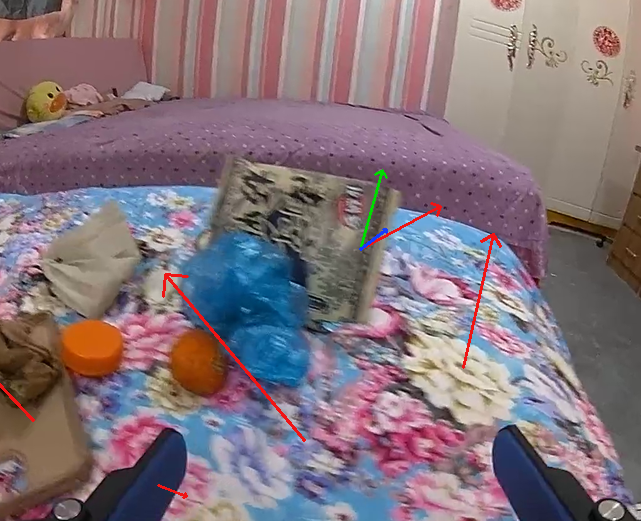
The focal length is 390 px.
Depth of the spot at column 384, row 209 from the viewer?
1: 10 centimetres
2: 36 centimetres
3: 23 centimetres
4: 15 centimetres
3

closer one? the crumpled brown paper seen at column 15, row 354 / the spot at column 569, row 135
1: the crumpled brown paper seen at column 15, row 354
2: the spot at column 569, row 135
1

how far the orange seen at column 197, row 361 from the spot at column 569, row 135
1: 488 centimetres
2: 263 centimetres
2

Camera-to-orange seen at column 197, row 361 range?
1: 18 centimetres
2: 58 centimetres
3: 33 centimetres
1

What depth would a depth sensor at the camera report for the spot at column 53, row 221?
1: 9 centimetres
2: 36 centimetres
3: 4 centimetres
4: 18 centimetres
2

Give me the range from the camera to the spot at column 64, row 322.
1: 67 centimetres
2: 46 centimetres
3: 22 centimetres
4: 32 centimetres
3

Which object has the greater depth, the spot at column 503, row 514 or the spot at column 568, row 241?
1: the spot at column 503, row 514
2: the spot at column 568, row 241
2

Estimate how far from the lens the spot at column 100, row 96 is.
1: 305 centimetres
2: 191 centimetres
2

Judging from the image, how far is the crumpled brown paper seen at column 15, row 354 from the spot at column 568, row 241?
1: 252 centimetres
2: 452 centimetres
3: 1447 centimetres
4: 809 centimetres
1

